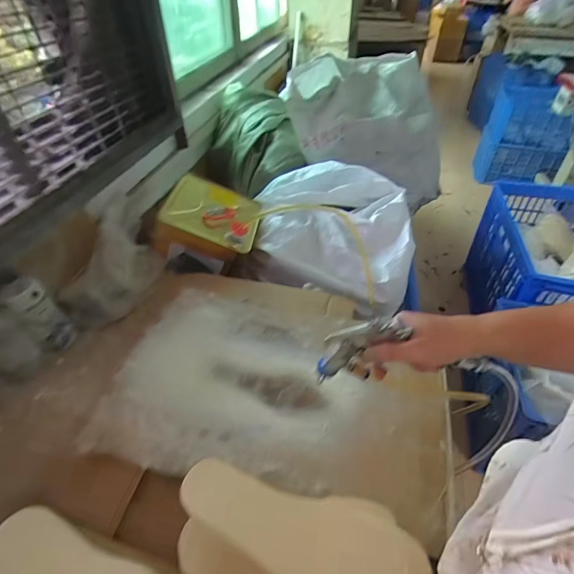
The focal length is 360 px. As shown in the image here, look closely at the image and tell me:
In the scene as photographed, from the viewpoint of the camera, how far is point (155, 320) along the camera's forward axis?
726 millimetres

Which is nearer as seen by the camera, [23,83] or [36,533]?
[36,533]

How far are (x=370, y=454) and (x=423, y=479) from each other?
0.082 metres

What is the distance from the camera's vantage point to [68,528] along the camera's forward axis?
1.489 ft

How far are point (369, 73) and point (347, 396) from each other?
121.4 cm

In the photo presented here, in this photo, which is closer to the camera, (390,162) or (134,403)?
(134,403)

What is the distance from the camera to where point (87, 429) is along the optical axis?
55.9 cm

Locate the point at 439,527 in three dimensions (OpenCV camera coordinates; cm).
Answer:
(21.6, 34.1, 50.4)

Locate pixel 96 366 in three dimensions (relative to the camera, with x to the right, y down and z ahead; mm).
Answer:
(-352, 147, 659)

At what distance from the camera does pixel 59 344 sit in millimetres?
715

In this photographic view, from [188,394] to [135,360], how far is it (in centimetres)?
13.2

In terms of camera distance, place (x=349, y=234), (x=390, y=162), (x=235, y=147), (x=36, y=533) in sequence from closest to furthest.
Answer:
(x=36, y=533), (x=349, y=234), (x=390, y=162), (x=235, y=147)

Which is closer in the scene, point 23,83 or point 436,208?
point 23,83

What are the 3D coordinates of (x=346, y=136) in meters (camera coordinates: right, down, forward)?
(0.197, -0.494, 1.173)

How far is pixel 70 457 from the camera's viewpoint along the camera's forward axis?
1.757 feet

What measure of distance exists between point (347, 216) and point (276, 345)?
1.368 feet

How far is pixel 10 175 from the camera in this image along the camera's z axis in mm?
682

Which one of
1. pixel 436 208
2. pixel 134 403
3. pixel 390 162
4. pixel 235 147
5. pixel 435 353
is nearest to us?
pixel 435 353

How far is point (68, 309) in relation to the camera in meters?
0.783

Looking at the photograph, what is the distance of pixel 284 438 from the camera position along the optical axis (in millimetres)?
563

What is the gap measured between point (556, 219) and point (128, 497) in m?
2.049

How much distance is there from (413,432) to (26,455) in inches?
24.46

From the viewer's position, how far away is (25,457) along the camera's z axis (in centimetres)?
55.6
